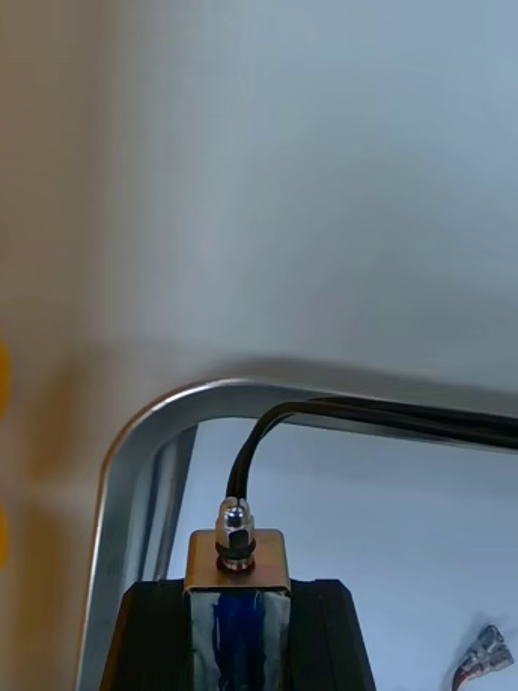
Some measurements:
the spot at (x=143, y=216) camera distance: 171 mm.
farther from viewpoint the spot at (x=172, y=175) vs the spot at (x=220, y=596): The spot at (x=172, y=175).
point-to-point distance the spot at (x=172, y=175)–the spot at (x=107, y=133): 21 mm.
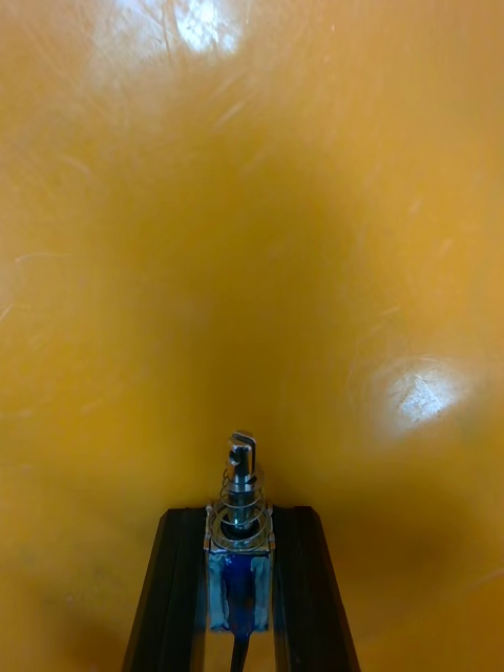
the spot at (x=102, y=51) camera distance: 61 mm.
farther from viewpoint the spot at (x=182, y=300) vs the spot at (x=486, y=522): The spot at (x=486, y=522).
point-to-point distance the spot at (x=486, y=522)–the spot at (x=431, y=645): 44 mm.
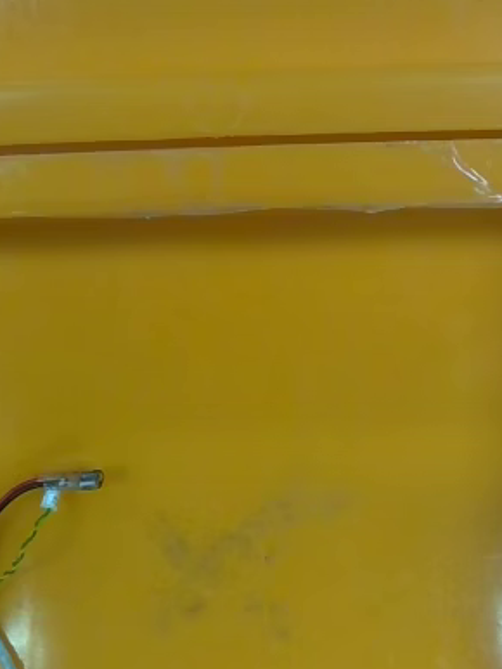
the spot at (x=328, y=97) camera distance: 169 mm.
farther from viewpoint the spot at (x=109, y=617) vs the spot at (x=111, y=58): The spot at (x=109, y=617).
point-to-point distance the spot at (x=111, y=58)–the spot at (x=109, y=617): 212 mm.
